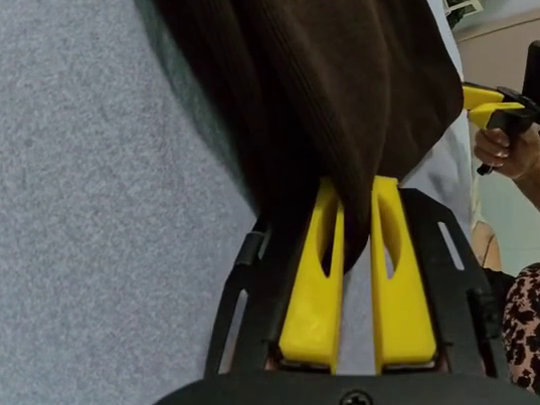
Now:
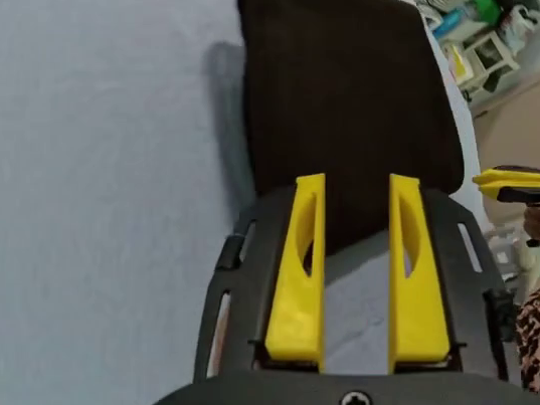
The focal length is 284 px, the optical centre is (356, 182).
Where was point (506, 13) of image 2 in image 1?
out of view
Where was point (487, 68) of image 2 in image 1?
[450, 5]
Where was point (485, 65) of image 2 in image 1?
[448, 1]
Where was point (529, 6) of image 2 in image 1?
out of view
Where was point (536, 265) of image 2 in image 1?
[475, 213]
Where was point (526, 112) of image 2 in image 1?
[480, 57]
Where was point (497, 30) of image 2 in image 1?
out of view
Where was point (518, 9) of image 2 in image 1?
out of view
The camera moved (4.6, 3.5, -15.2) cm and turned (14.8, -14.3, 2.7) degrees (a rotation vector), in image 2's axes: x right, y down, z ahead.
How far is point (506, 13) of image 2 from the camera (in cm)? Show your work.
Same point in image 1: out of view, so can't triangulate
Depth by eye ≈ 155.5 cm
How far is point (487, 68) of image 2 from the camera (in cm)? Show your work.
Same point in image 1: (450, 5)
Lens distortion: too large to triangulate
Depth by eye ≈ 182.3 cm
